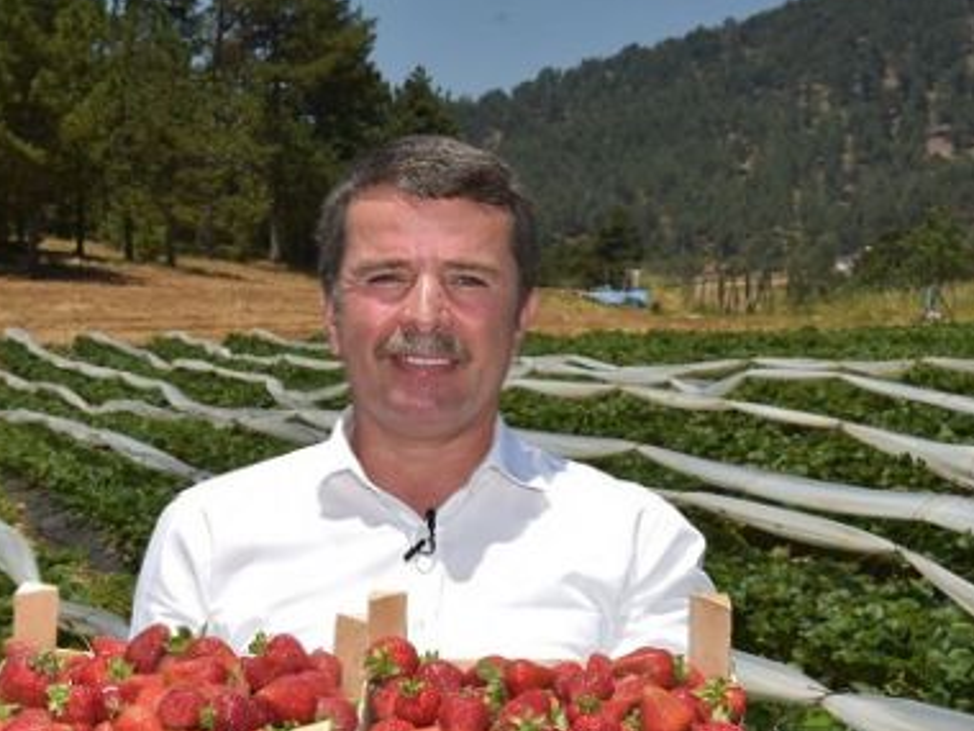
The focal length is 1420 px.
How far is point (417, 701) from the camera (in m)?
2.41
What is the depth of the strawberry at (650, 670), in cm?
253.9
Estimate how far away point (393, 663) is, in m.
2.48
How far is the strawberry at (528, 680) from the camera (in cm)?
250.4
